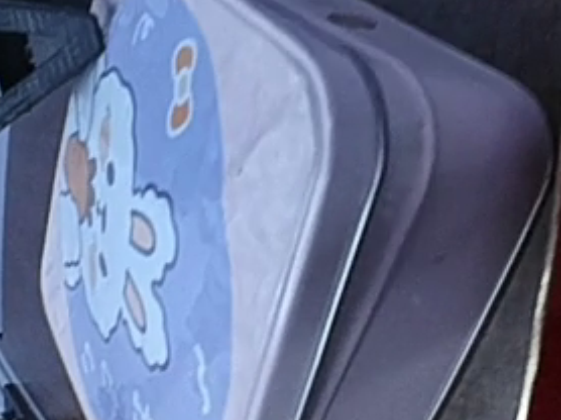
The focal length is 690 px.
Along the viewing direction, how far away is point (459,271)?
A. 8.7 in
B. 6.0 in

B

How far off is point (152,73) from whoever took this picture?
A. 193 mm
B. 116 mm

A

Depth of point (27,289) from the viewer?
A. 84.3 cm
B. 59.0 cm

B

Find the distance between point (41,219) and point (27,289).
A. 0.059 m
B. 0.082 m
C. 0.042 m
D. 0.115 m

B

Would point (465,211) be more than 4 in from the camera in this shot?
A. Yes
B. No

A

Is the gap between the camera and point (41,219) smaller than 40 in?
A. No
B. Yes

B

